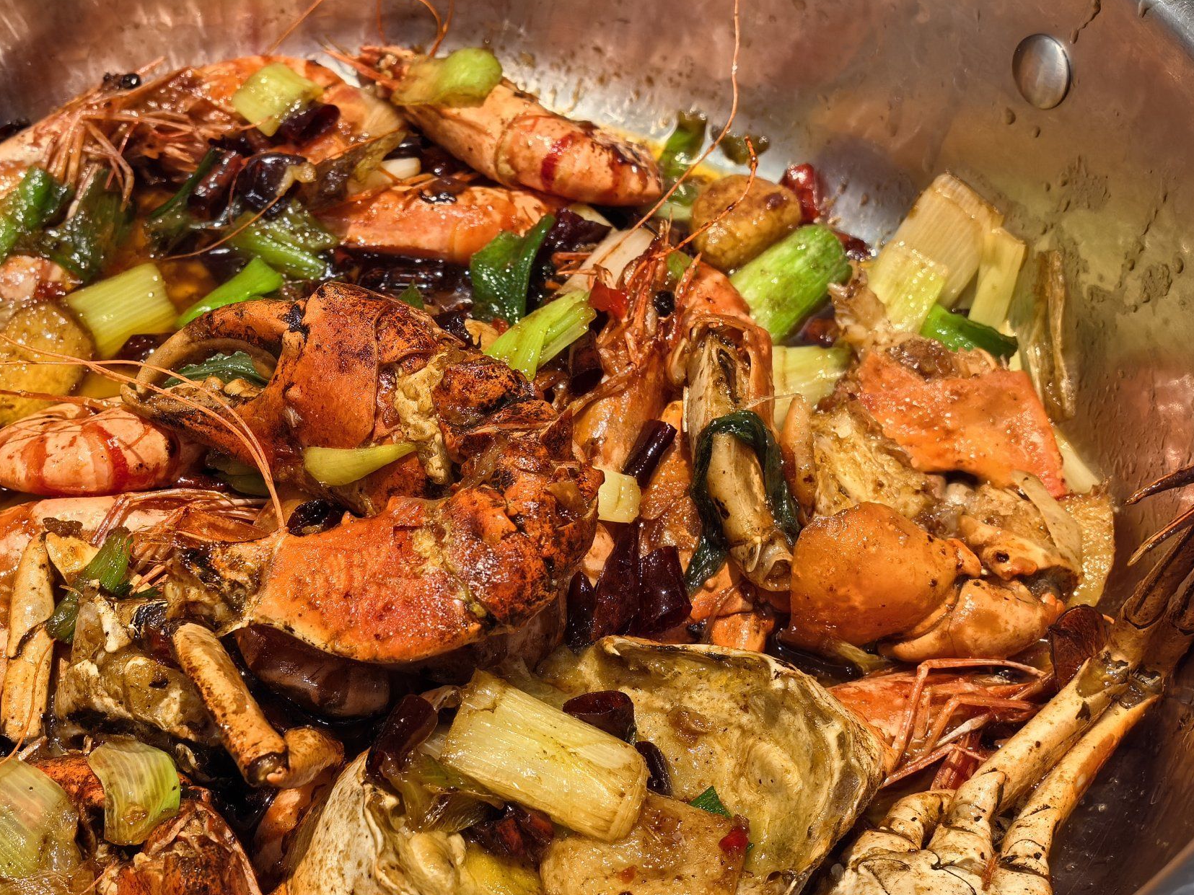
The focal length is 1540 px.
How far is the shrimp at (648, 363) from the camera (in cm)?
37.1
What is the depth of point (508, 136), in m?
0.423
